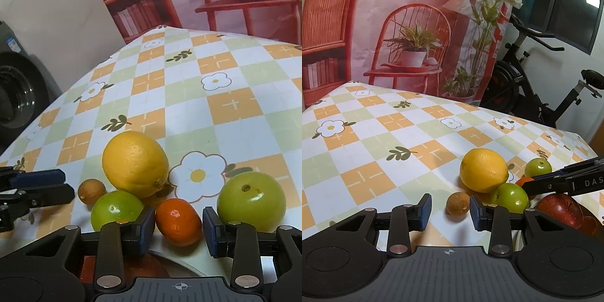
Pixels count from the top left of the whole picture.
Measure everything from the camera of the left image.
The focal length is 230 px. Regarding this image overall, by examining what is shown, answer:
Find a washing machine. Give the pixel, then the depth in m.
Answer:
(0, 98), 1.102 m

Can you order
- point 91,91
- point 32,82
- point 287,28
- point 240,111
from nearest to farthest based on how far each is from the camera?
point 240,111 < point 91,91 < point 287,28 < point 32,82

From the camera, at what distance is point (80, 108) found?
0.404 metres

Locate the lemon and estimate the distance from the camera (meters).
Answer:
(135, 163), 0.188 meters

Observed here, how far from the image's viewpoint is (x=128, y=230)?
10.7 centimetres

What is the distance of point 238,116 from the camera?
0.791 ft

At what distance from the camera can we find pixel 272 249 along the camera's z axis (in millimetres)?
78

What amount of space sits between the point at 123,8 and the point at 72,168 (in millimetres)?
643

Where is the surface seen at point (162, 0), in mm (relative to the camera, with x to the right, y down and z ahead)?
(25, -500, 664)

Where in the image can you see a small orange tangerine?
(179, 221)

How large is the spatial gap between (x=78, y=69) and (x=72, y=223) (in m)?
1.169

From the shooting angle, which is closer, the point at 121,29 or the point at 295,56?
the point at 295,56

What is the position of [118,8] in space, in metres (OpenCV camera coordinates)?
(-0.126, -0.489, 0.695)

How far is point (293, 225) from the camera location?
0.145 m

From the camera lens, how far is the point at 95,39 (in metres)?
1.092

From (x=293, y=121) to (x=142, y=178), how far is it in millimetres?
161

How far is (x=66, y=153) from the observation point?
0.328 m

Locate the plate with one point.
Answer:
(180, 260)

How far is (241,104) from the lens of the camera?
0.820 ft

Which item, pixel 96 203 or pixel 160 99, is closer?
pixel 96 203

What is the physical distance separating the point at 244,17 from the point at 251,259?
84.1cm
